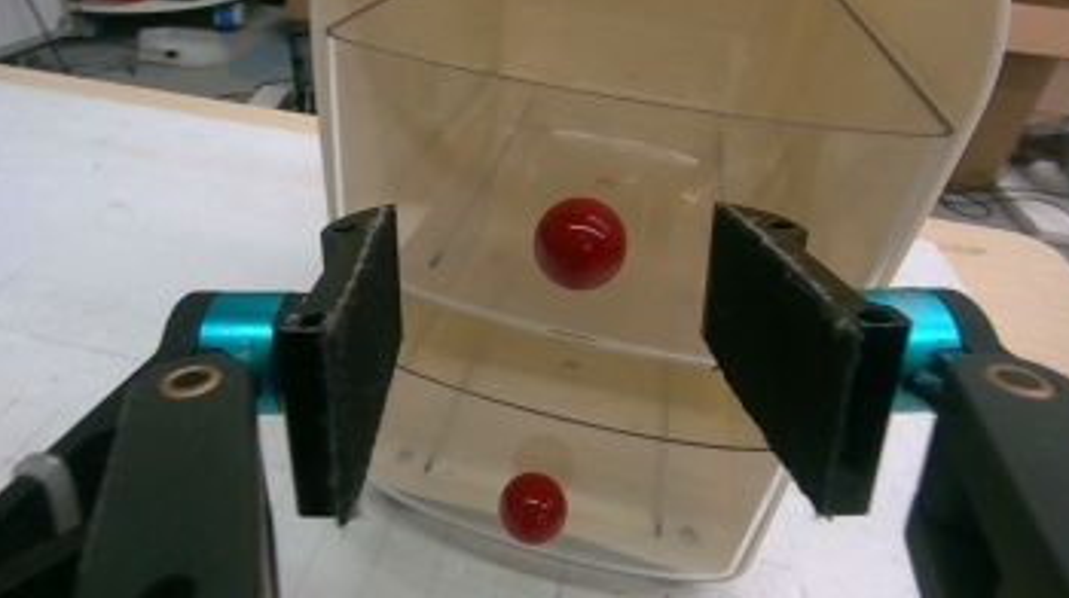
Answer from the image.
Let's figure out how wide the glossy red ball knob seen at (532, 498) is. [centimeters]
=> 1.7
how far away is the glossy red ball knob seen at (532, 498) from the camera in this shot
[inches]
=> 6.5
